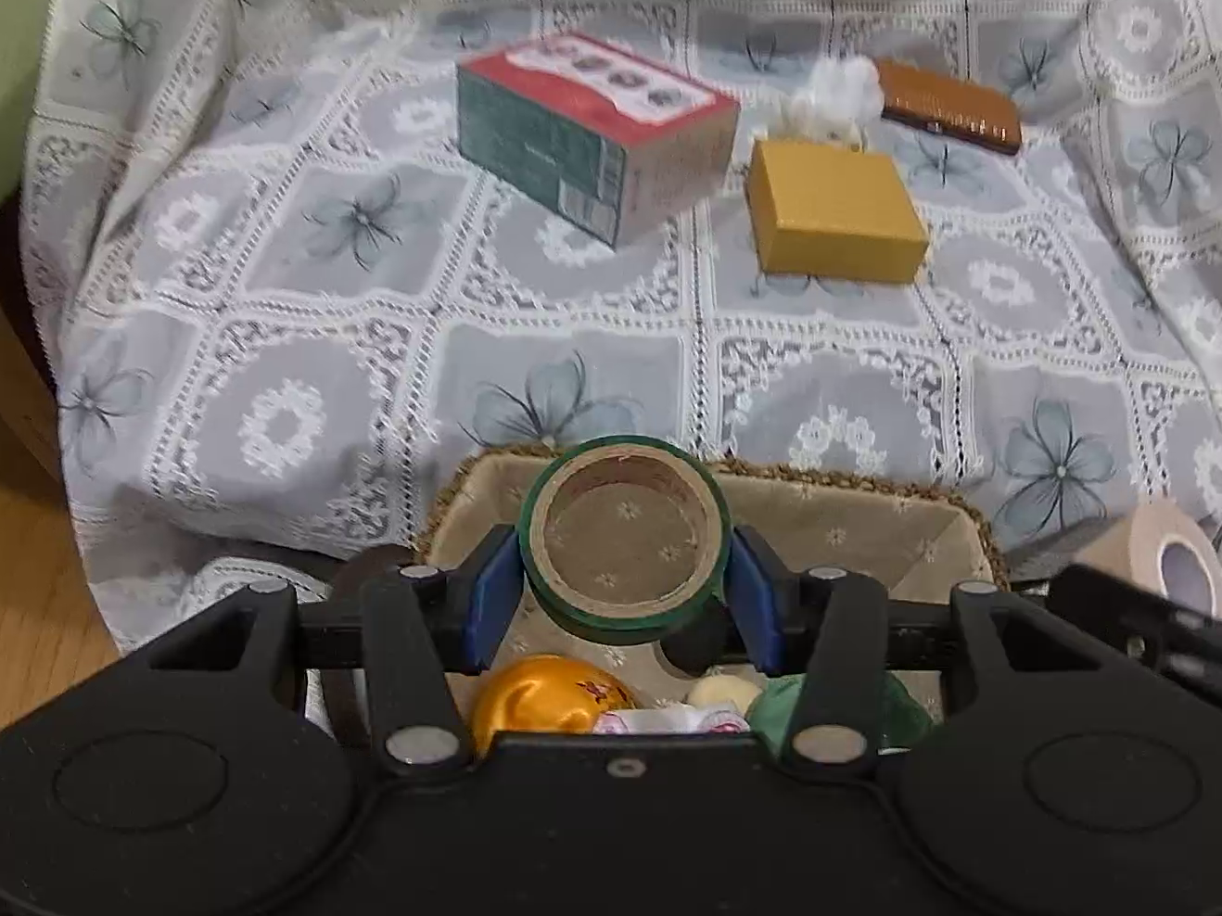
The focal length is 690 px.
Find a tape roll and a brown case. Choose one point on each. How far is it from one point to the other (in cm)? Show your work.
Tape roll: pixel (625, 522), depth ≈ 15.5 cm
Brown case: pixel (924, 99), depth ≈ 48.9 cm
Difference in the image plane ≈ 35.1 cm
Depth difference = 48.9 − 15.5 = 33.4 cm
Straight-line distance = √(difference in the image plane² + depth difference²) = √(35.1² + 33.4²) = 48.5 cm
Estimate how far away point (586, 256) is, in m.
0.355
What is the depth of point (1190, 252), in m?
0.355
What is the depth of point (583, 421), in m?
0.287
